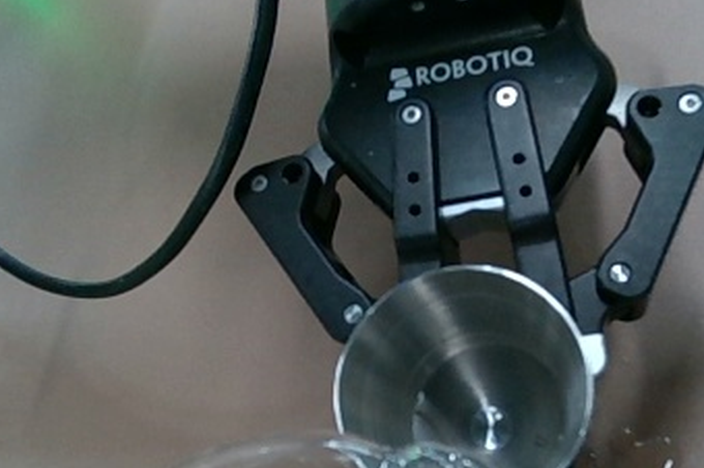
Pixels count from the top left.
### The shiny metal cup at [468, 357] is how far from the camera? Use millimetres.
178 mm

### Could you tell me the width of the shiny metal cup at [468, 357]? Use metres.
0.050 m

